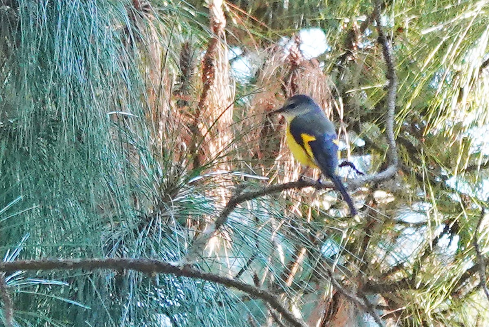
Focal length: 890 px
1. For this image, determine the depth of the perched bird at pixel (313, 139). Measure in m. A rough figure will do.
roughly 1.07 metres
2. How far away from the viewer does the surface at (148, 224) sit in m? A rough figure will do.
roughly 0.94 metres
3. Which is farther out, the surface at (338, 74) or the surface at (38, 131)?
the surface at (338, 74)
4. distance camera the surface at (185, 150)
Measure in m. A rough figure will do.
roughly 1.00 metres
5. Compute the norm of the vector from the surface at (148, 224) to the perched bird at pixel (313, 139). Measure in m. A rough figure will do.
roughly 0.24 metres
